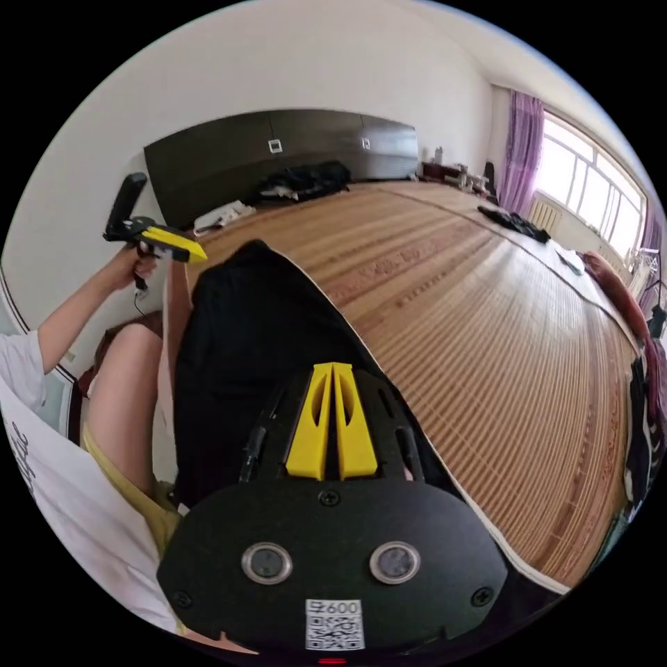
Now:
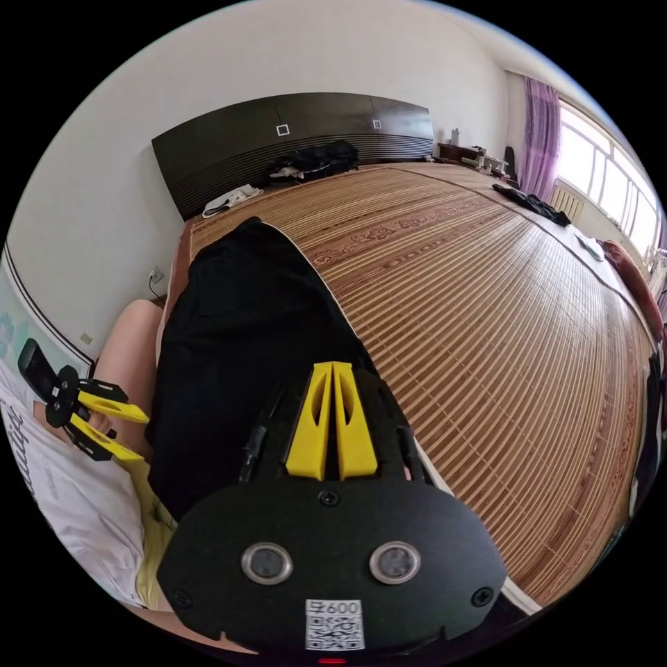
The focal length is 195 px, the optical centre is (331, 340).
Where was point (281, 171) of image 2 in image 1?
[274, 190]
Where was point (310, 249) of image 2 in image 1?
[321, 282]
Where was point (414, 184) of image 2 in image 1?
[405, 209]
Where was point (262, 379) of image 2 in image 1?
hidden
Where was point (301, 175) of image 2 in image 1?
[295, 195]
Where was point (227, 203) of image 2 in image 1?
[220, 222]
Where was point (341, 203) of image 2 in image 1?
[341, 230]
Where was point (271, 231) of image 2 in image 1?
[278, 257]
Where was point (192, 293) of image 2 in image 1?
[201, 327]
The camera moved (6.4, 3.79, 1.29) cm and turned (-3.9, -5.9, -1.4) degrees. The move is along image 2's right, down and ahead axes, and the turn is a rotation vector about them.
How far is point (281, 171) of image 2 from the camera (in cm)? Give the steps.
Same point in image 1: (274, 190)
Lens distortion: too large to triangulate
Estimated depth: about 78.9 cm
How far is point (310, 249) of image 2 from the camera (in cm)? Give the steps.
Same point in image 1: (321, 282)
Lens distortion: small
Corrected for the turn = (321, 282) rotated by (3.9, 5.9, 1.4) degrees = (343, 267)
Shift in x = 343 - 310 = 33 px
Pixels from centre = 343 - 331 = 12 px
Depth = (focal length * move right - pixels from centre * move ahead) / shift = (195 * 6.4 - 12 * 1.29) / 33 = (1248 - 15.48) / 33 = 1232.52 / 33 = 37.3 cm
